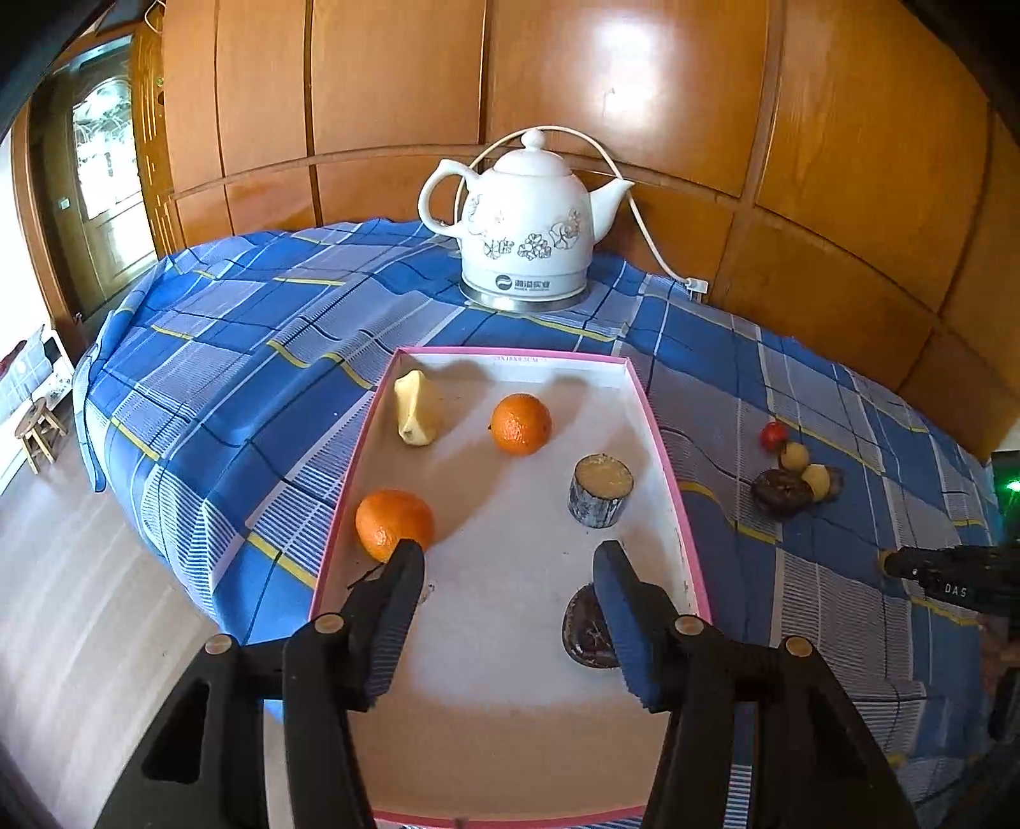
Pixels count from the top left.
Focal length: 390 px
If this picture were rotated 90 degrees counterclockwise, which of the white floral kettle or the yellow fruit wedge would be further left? The white floral kettle
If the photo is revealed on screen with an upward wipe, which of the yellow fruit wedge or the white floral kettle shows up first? The yellow fruit wedge
